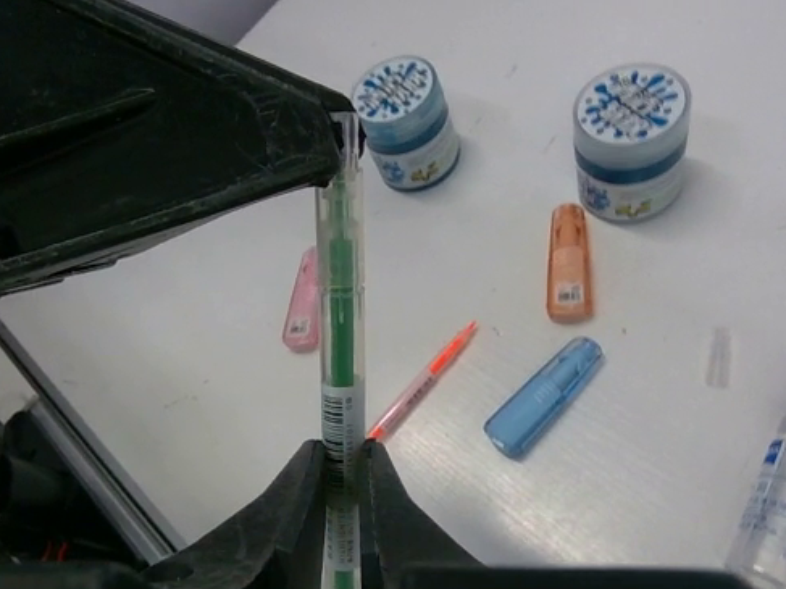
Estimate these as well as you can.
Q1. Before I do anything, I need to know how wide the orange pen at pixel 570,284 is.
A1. approximately 2.4 centimeters

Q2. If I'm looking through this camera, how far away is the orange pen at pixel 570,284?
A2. approximately 38.8 centimeters

